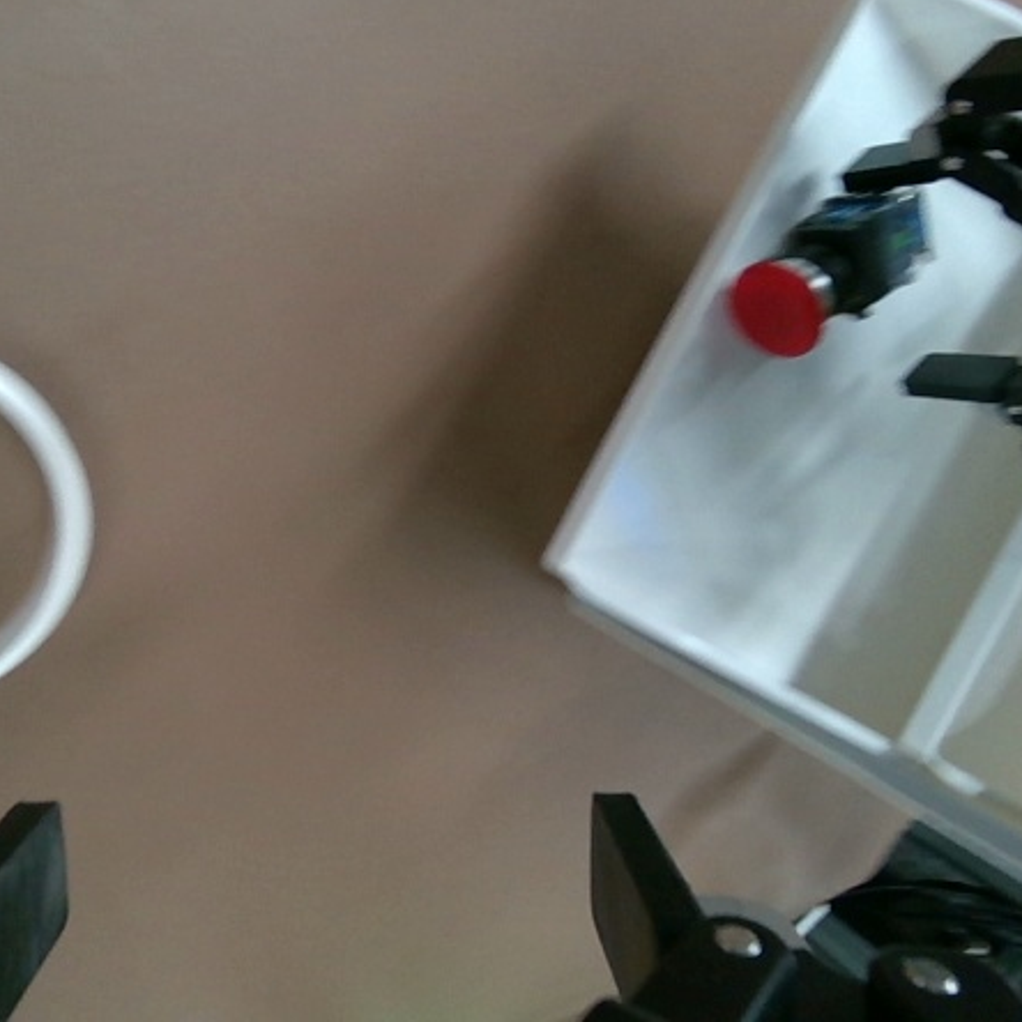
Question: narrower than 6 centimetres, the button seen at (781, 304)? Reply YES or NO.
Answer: YES

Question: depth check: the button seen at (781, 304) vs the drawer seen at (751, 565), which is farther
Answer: the drawer

